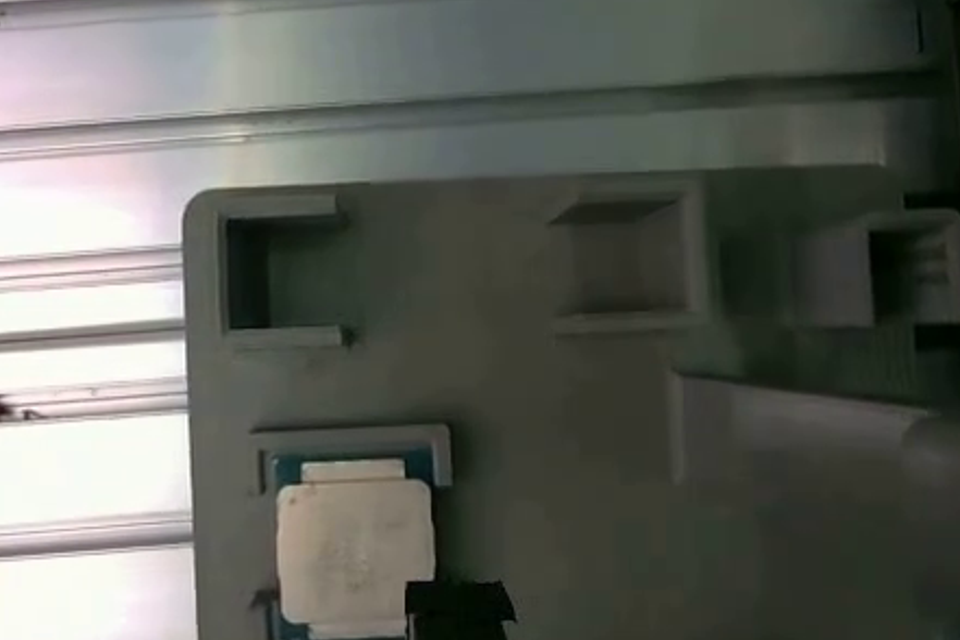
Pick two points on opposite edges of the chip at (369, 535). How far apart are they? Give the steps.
Actual size ≈ 4.2 cm
Endpoints: (276, 539), (431, 534)
Size in pixels = √((431 − 276)² + (539 − 534)²) = 155 px
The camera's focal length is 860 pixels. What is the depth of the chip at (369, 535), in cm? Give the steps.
Depth = focal length × actual size ÷ size in pixels = 860 × 4.2 ÷ 155 = 23.3 cm
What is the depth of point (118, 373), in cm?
25.8
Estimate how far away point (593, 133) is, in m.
0.264
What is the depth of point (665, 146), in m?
0.264
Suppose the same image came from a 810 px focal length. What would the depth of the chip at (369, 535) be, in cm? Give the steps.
Depth = focal length × actual size ÷ size in pixels = 810 × 4.2 ÷ 155 = 21.9 cm
